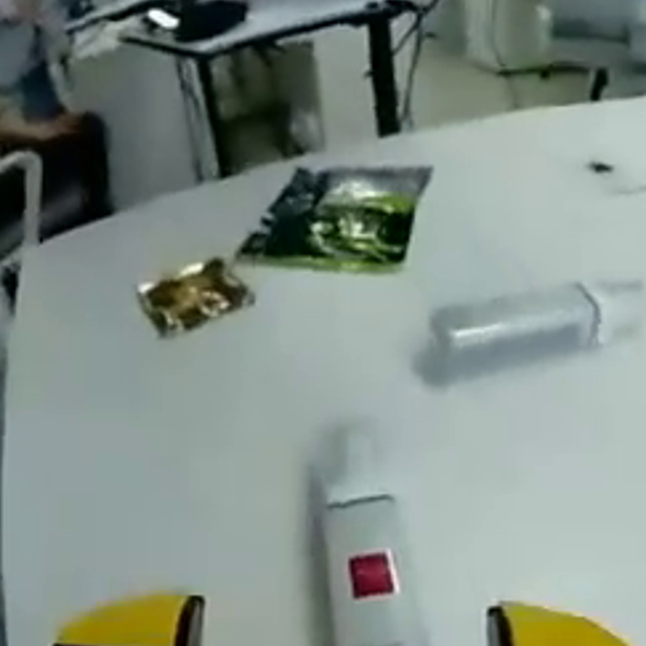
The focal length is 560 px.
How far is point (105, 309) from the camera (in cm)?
34.5
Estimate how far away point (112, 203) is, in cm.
176.7
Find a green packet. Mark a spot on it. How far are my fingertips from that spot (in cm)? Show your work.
Where the fingertips would meet: pixel (379, 577), depth ≈ 12.8 cm
Green packet: pixel (336, 219), depth ≈ 39.5 cm
Ahead = object depth − fingertip depth = 39.5 − 12.8 = 26.7 cm
Right of the fingertips ≈ -0.9 cm
Down from the fingertips ≈ -14.7 cm
Distance = √(ahead² + right² + down²) = √(26.7² + (-0.9)² + (-14.7)²) = 30.5 cm
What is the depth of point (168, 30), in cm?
51.6
